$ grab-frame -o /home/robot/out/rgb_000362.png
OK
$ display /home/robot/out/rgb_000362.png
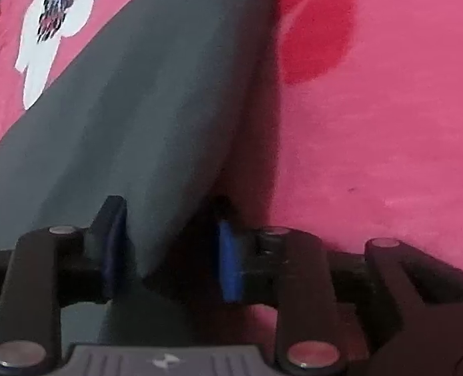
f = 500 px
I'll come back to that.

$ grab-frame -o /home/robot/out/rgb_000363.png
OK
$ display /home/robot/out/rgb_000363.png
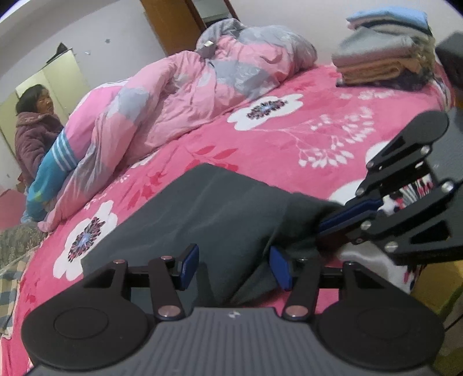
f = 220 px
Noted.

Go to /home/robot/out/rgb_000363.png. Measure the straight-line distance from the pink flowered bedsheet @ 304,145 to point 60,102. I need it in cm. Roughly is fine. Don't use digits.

two hundred thirty-nine centimetres

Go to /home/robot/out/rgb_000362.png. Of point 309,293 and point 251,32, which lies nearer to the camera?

point 309,293

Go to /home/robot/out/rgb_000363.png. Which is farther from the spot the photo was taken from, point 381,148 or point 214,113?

point 214,113

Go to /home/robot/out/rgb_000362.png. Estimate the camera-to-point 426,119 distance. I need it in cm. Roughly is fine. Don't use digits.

twelve centimetres

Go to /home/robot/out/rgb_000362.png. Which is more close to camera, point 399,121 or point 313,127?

point 399,121

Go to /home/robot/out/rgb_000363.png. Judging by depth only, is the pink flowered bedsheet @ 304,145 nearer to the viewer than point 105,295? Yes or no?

no

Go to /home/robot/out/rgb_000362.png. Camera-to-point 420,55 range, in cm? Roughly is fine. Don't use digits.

twelve centimetres

